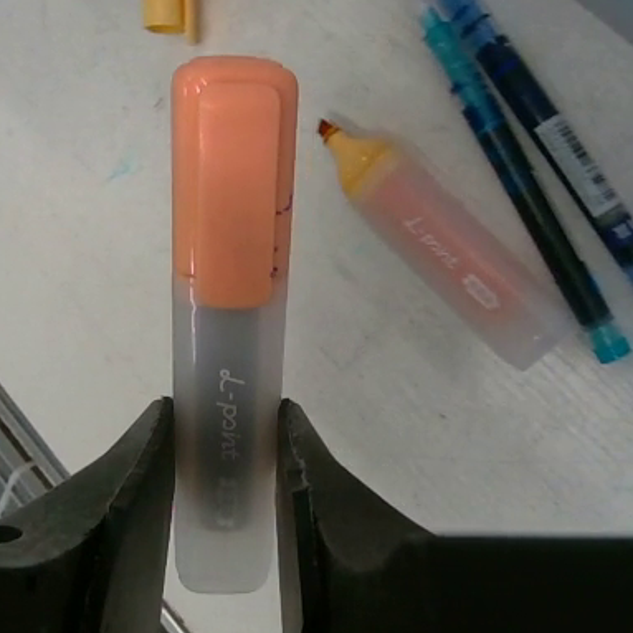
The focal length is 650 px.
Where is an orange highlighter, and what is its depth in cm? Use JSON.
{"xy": [232, 103], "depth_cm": 11.5}
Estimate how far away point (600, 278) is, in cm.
18.8
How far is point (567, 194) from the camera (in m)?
0.186
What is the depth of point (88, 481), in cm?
9.5
